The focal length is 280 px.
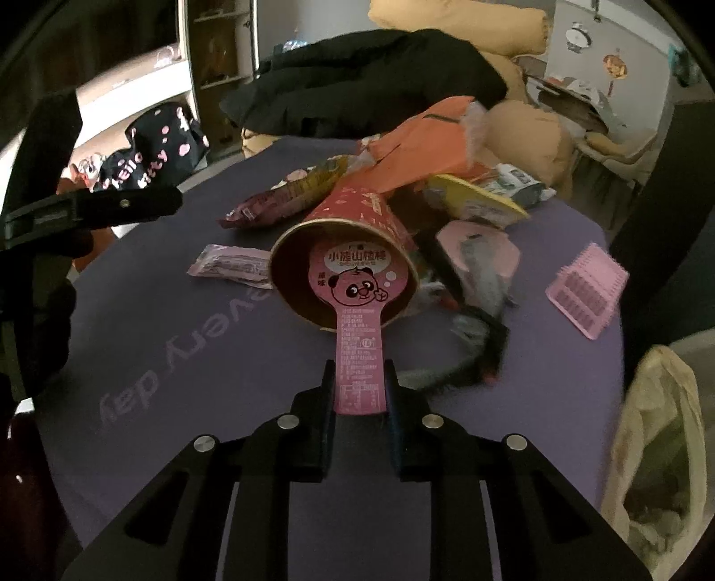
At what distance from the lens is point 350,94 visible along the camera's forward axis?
14.93 inches

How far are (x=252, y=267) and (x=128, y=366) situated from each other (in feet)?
0.407

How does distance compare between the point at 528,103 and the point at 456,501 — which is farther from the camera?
the point at 528,103

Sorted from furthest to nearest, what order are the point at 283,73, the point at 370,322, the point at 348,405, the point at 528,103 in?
the point at 528,103 → the point at 283,73 → the point at 370,322 → the point at 348,405

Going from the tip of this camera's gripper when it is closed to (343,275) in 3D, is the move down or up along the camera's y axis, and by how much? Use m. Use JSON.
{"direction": "up", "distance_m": 0.050}

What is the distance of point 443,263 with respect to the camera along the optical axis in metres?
0.169

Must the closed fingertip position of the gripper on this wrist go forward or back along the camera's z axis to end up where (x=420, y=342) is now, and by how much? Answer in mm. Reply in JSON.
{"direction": "forward", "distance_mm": 36}

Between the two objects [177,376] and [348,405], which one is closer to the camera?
[348,405]

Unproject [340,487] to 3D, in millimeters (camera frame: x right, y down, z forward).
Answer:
(-8, 89, 111)

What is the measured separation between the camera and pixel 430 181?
15.6 cm

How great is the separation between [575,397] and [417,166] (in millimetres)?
186

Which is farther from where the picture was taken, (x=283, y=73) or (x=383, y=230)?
(x=283, y=73)

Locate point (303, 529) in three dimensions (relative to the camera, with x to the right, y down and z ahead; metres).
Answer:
(-0.026, 0.108, 0.096)

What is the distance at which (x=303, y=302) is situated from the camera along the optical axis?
148mm

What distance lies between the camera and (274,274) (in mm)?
134

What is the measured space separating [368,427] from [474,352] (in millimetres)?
69

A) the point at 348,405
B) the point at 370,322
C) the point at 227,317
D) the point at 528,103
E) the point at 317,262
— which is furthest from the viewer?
the point at 528,103

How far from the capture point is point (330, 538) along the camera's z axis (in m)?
0.093

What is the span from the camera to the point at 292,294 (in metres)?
0.144

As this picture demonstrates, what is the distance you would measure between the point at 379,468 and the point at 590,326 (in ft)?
0.600

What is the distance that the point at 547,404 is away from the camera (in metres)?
0.132

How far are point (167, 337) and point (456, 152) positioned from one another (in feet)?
0.766

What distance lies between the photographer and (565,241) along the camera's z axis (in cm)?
24.0

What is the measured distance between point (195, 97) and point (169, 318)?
1.756m

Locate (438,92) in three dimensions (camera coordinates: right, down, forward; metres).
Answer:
(0.160, -0.418, 0.419)

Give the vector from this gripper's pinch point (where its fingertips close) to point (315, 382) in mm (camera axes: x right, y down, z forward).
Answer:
(-25, 8, 18)

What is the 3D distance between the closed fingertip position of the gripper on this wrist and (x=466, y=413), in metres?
0.063
